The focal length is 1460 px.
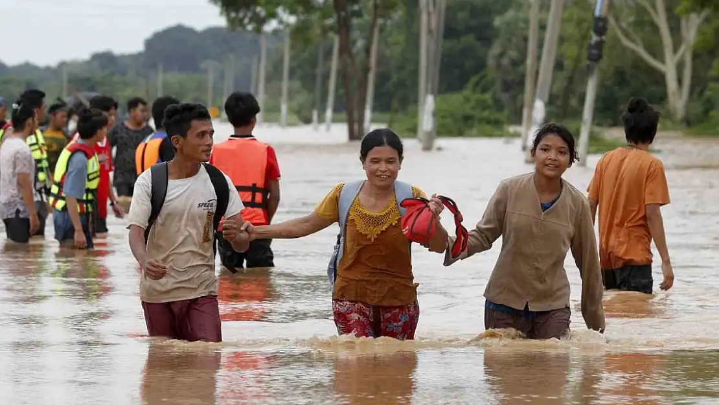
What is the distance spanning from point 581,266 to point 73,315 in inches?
157

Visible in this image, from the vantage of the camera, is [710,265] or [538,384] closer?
[538,384]

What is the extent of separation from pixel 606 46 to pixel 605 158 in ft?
225

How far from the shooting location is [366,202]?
759 cm

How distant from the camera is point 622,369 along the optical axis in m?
7.36

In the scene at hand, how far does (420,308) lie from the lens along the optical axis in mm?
10945

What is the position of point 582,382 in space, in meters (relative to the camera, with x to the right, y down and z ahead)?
(1.05, 0.85, 6.90)

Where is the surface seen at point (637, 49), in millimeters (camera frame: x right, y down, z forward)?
(14119, -7776, 74062)

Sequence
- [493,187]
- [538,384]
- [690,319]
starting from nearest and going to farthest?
[538,384] → [690,319] → [493,187]

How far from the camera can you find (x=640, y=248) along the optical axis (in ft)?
33.8

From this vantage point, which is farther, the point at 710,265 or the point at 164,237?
the point at 710,265

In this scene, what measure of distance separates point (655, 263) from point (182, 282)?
728cm

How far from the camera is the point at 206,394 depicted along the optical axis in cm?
658

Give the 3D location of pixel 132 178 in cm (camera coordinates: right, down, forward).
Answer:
(-309, -33, 1980)

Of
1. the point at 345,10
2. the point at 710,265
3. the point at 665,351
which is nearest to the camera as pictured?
the point at 665,351

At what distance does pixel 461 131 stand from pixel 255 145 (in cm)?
6820

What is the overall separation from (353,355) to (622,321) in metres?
2.97

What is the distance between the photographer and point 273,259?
529 inches

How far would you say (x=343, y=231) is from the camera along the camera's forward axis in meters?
7.65

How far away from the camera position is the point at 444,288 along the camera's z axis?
1220 centimetres

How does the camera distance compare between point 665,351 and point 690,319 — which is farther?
point 690,319

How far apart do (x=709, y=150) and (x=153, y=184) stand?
38.1 meters

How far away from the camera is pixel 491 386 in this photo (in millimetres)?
6809
